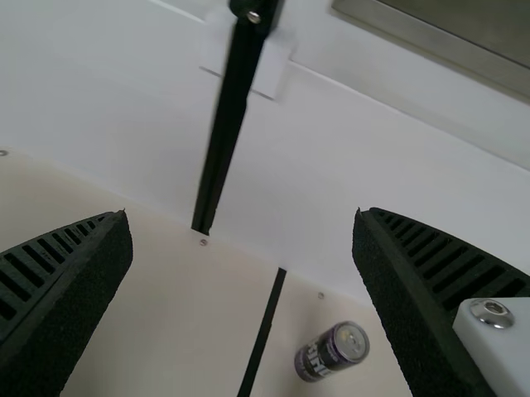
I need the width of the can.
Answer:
52 millimetres
